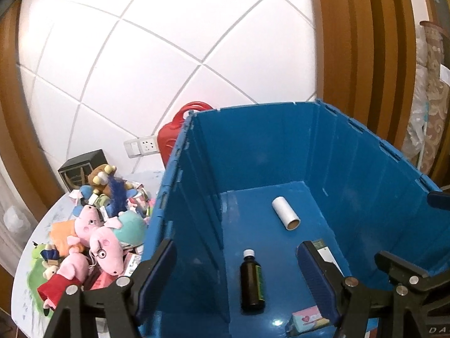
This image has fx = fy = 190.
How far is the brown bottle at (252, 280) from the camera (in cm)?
38.9
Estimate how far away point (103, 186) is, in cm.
57.6
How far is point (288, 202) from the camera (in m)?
0.612
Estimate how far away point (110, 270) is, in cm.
36.4
